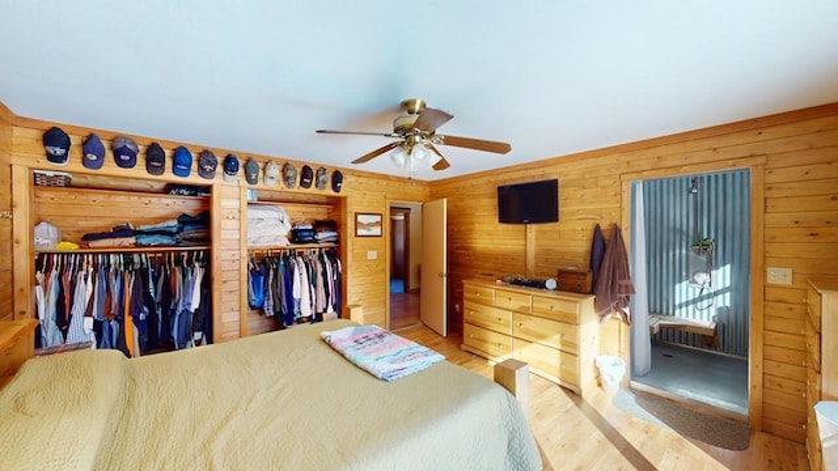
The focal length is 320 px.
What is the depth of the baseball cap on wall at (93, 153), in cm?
250.2
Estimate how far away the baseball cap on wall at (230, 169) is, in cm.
315.8
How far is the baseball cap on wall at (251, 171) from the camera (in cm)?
329.3
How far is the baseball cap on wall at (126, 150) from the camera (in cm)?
262.7
